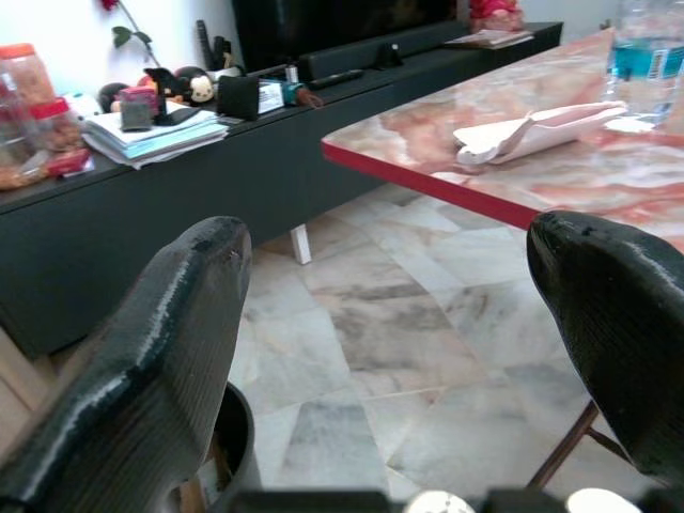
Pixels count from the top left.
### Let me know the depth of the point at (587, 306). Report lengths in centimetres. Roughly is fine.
8 centimetres

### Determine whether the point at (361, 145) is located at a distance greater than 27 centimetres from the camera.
yes

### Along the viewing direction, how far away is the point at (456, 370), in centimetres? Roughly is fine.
105 centimetres

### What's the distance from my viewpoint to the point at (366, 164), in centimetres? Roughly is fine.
41 centimetres

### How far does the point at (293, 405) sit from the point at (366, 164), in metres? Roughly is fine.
0.78 metres

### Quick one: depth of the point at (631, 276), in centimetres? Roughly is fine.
7 centimetres

